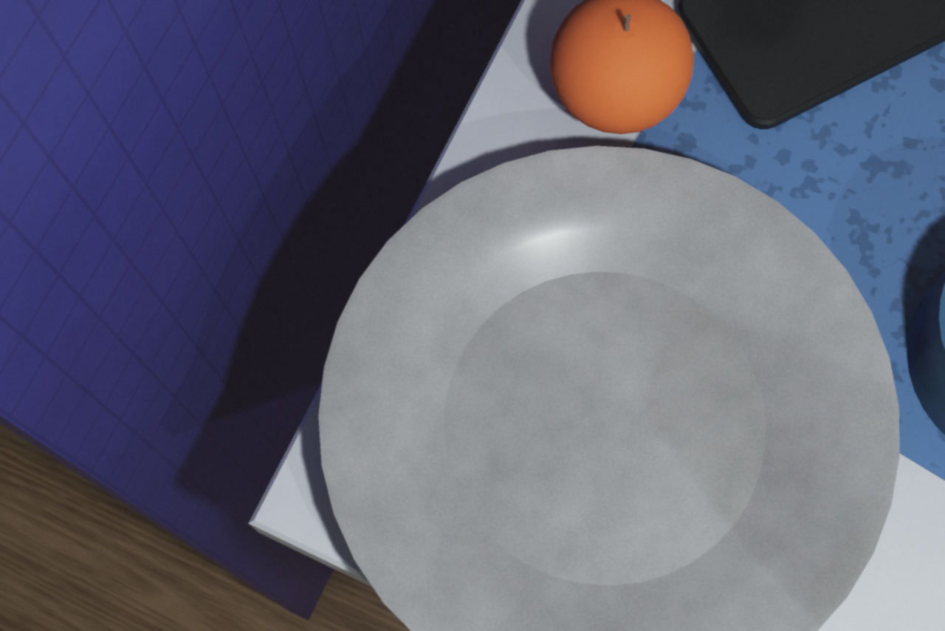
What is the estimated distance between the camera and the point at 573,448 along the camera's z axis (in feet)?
1.895

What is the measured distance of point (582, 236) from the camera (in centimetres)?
60.0

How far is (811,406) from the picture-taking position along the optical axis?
1.881ft

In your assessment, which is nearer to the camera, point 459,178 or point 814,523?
point 814,523

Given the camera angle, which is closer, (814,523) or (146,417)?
(814,523)

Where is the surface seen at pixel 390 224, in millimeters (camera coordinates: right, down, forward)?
(-54, -60, 914)

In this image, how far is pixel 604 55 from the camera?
1.889 feet

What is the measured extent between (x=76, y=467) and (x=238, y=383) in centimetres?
16.3

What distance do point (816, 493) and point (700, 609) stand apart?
0.217ft

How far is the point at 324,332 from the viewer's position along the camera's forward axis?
0.872m

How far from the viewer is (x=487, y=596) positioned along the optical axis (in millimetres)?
553

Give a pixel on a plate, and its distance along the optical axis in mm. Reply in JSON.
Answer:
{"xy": [608, 406], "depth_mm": 582}

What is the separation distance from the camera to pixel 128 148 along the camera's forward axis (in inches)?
19.95

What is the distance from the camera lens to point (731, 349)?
588 millimetres

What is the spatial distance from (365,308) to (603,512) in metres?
0.129

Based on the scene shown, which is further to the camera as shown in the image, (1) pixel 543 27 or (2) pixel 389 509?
(1) pixel 543 27

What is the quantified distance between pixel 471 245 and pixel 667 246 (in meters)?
0.084

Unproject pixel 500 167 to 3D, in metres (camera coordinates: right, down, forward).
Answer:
(0.012, -0.063, 0.595)
